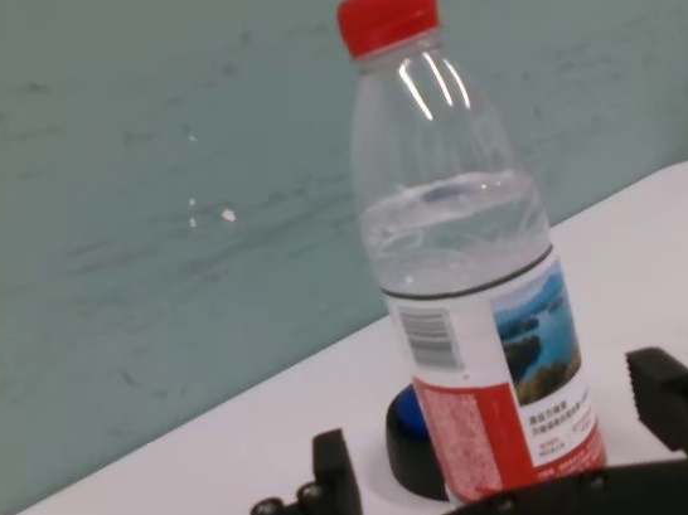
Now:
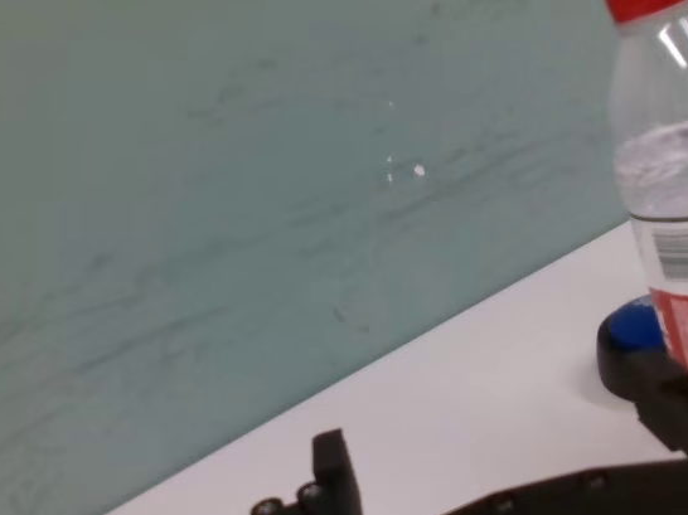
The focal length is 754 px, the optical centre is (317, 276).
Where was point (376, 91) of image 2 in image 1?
[175, 124]
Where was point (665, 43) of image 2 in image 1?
[407, 84]
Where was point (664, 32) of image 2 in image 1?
[404, 69]
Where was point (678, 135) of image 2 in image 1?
[422, 198]
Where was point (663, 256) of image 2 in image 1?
[412, 339]
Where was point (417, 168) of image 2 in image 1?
[226, 212]
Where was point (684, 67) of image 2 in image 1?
[428, 116]
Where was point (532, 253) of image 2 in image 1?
[358, 311]
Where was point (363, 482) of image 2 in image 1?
out of view
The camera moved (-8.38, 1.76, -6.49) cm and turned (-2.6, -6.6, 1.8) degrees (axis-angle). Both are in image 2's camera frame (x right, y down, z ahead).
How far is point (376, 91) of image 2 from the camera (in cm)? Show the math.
Same point in image 1: (175, 124)
Lens distortion: small
Without the rotation = (175, 124) rotated by (2.6, 6.6, -1.8) degrees = (257, 94)
Disparity in x = 257 − 376 = -119 px
Pixels from centre = 257 − 317 = -60 px
Depth = (focal length × move right − pixels from centre × move ahead) / disparity = (754 × (-8.38) − (-60) × (-6.49)) / (-119) = (-6318.52 − 389.4) / (-119) = -6707.92 / (-119) = 56.4 cm
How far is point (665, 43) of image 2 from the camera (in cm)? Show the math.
Same point in image 1: (407, 84)
Lens distortion: small
Without the rotation = (407, 84) rotated by (2.6, 6.6, -1.8) degrees = (492, 38)
Disparity in x = 492 − 665 = -173 px
Pixels from centre = 492 − 317 = 175 px
Depth = (focal length × move right − pixels from centre × move ahead) / disparity = (754 × (-8.38) − 175 × (-6.49)) / (-173) = (-6318.52 − (-1135.75)) / (-173) = -5182.77 / (-173) = 30.0 cm
